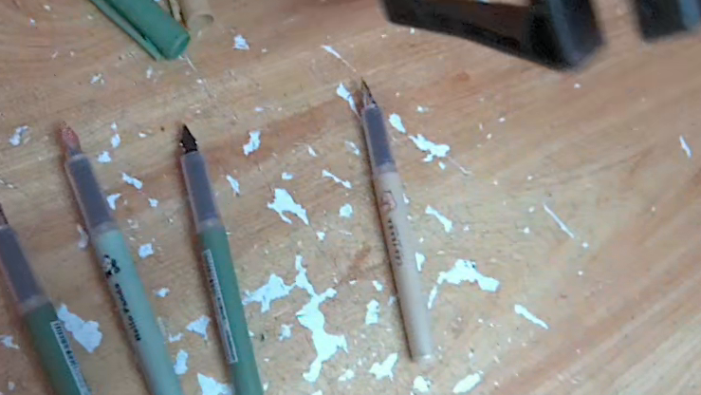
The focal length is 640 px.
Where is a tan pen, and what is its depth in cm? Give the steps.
Location: (391, 196)
Edge pixels: (371, 94), (422, 361)
Apparent size = sqrt((422 - 371)**2 + (361 - 94)**2) = 272 px
Actual size ~ 11.6 cm
Distance = focal length * actual size / apparent size = 640 * 11.6 / 272 = 27.3 cm
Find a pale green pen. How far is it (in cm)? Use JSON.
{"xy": [100, 224], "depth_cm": 24.2}
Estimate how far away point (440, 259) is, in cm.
29.6
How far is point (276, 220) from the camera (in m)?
0.275
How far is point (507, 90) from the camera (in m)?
0.331
